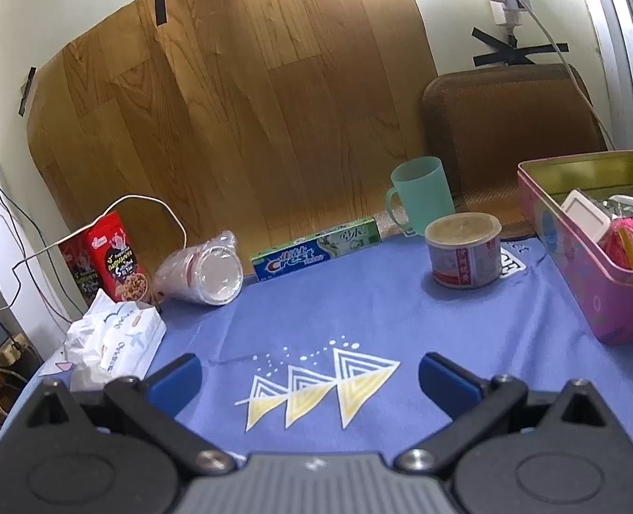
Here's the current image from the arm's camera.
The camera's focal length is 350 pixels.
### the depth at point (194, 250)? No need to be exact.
I'd estimate 50 cm.

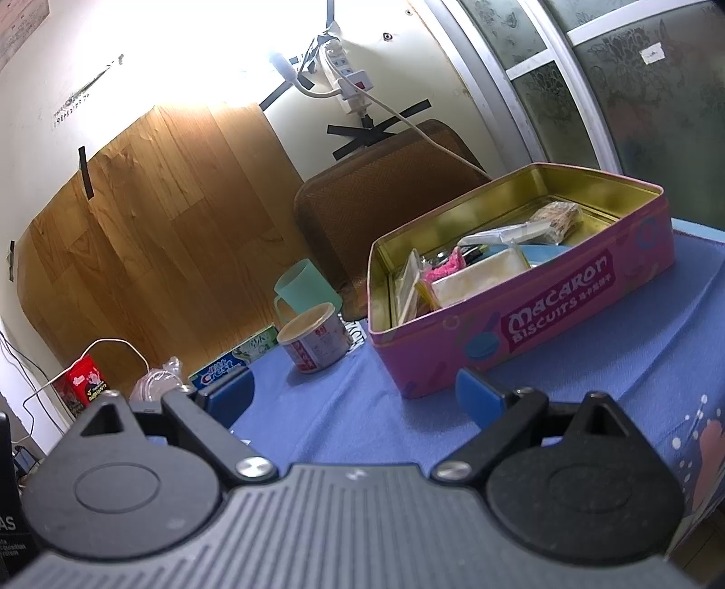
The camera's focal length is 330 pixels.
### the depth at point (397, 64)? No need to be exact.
I'd estimate 61 cm.

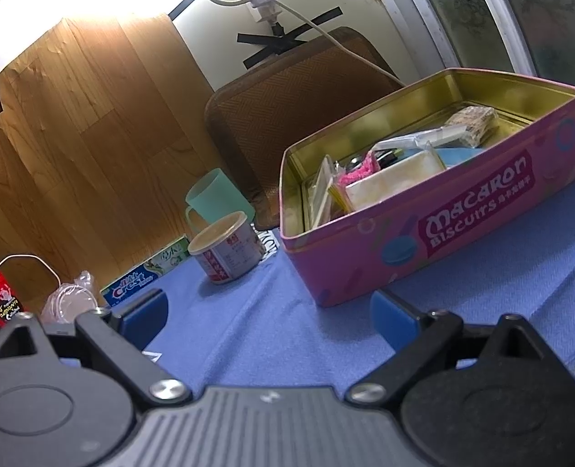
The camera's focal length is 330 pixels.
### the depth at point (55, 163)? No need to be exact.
I'd estimate 56 cm.

